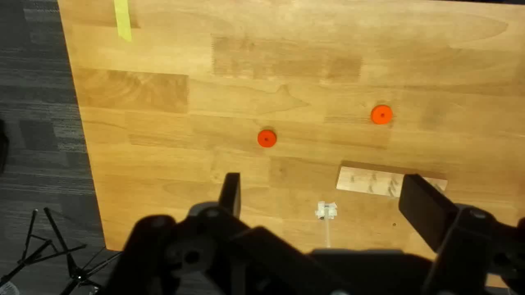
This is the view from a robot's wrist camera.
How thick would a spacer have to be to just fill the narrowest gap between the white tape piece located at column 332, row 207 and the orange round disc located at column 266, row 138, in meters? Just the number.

0.170

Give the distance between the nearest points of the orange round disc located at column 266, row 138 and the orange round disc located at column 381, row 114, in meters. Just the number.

0.184

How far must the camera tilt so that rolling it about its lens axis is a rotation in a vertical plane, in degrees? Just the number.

67

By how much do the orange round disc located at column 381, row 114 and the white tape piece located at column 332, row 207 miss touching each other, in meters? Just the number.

0.198

